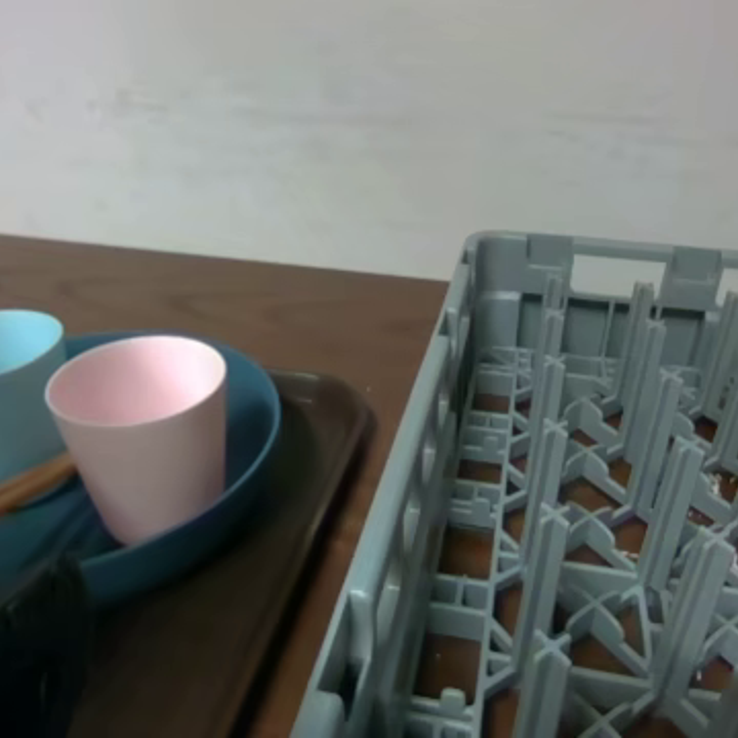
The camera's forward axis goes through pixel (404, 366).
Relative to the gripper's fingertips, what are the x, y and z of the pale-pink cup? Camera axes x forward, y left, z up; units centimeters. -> (23.0, 12.9, 2.2)
